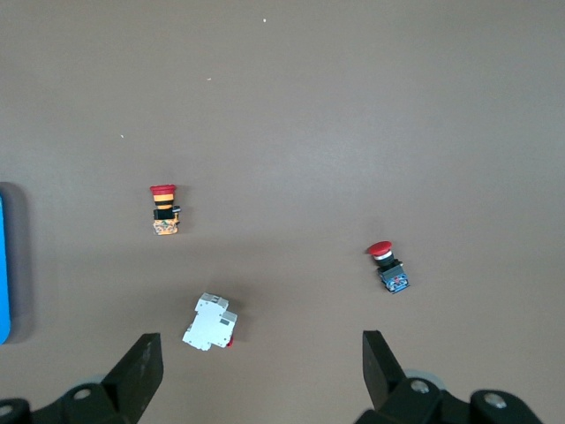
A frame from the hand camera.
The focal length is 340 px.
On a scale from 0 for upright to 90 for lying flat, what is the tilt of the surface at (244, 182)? approximately 90°
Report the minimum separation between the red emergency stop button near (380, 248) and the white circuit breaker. approximately 0.231 meters
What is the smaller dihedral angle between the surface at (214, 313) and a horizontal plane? approximately 2°
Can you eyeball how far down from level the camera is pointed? approximately 87°
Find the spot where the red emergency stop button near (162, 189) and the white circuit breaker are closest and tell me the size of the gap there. approximately 0.166 meters
